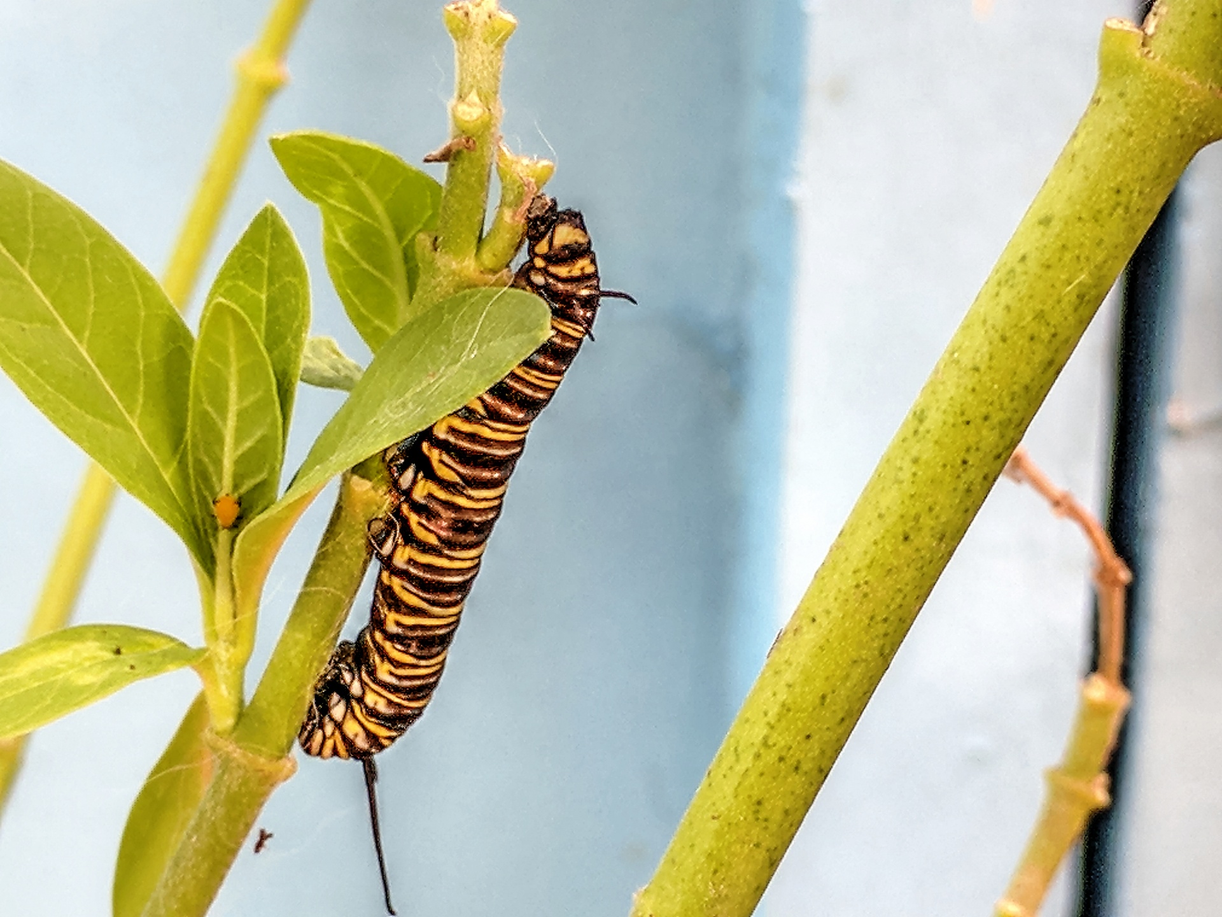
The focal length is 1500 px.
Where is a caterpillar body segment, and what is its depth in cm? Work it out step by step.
Pixel: (450, 512)
Endpoints: (328, 757), (582, 219)
Size in pixels = √((582 − 328)² + (757 − 219)²) = 595 px
True size ≈ 3.9 cm
Distance = focal length × true size / size in pixels = 1500 × 3.9 / 595 = 9.8 cm
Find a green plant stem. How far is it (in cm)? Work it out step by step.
Pixel: (224, 643)
Endpoints: (224, 528), (226, 733)
Size in pixels = √((226 − 224)² + (733 − 528)²) = 205 px
True size ≈ 1.2 cm
Distance = focal length × true size / size in pixels = 1500 × 1.2 / 205 = 8.8 cm
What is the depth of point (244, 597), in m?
0.087
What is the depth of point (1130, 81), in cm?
7.1
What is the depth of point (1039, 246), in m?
0.072
